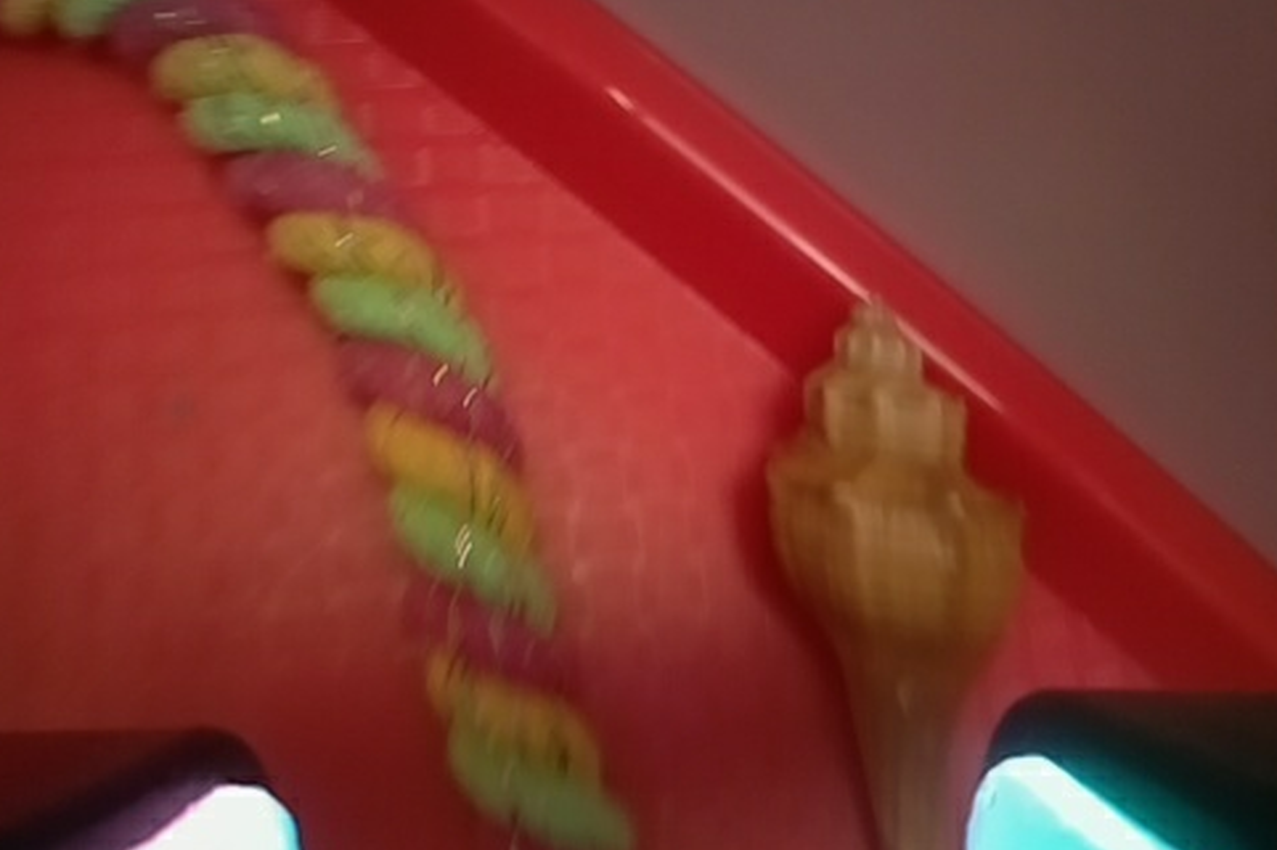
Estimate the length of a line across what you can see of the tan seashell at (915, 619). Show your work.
Physical span: about 2.5 cm
Opposite edges: (830, 646), (1020, 586)
Apparent span = sqrt((1020 - 830)^2 + (646 - 586)^2) = 199 px
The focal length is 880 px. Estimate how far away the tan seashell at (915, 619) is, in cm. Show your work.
Distance from the camera = focal length * physical span / apparent span = 880 * 2.5 / 199 = 11.1 cm
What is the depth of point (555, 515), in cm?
12.5
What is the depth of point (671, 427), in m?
0.130
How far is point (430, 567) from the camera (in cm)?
11.0
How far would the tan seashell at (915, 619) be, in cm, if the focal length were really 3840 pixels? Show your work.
Distance from the camera = focal length * physical span / apparent span = 3840 * 2.5 / 199 = 48.2 cm
